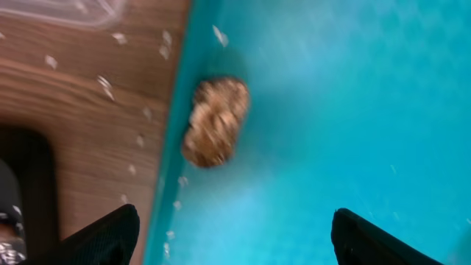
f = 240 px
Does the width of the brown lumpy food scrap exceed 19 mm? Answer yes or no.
Yes.
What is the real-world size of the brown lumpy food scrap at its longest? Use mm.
Approximately 65 mm.
